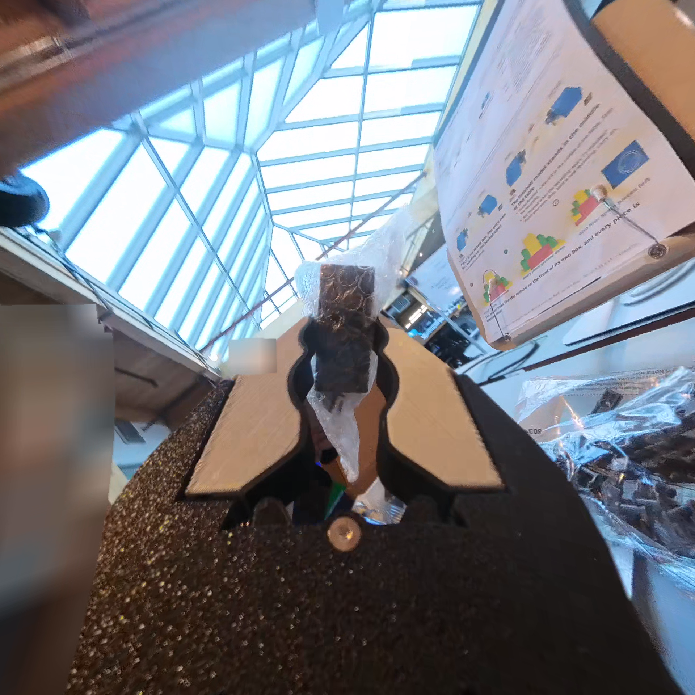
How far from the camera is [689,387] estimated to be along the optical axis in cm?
16.9

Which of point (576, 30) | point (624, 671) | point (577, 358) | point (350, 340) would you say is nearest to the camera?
point (624, 671)

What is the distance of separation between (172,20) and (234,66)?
303.6cm

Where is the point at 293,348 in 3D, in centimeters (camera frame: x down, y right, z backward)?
(0.0, -2.0, -10.9)

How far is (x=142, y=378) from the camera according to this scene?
14.432 ft

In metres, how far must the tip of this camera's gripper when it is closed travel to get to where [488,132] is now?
0.449

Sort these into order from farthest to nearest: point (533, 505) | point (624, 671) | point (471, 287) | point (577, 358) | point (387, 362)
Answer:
point (471, 287), point (577, 358), point (387, 362), point (533, 505), point (624, 671)

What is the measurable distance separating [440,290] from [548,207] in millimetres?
3318

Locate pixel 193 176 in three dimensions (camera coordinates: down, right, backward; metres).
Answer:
(-2.803, -2.519, -4.769)

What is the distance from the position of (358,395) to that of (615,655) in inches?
4.07

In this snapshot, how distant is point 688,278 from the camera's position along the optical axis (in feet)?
1.041

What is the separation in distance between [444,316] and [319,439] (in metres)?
3.255

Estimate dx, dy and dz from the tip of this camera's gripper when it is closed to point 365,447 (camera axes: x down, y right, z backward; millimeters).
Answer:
(222, 37, -452)

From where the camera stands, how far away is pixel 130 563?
0.051 metres

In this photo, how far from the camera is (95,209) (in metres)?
3.302

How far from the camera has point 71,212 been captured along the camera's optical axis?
10.386ft

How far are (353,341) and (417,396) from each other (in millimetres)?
46

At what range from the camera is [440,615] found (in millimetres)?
43

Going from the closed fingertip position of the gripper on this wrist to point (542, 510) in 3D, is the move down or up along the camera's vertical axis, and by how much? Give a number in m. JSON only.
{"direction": "down", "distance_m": 0.047}

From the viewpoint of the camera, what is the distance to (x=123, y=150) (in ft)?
11.468

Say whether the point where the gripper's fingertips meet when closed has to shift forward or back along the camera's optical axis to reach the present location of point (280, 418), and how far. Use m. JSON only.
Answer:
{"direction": "back", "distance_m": 0.073}

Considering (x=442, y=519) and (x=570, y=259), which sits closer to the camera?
(x=442, y=519)

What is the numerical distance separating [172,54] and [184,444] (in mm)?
2472

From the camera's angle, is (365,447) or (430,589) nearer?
(430,589)

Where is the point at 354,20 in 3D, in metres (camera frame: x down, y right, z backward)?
(-5.269, 0.114, -4.703)

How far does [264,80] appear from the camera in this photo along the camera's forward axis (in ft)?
14.885

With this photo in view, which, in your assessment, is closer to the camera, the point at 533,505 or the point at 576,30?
the point at 533,505
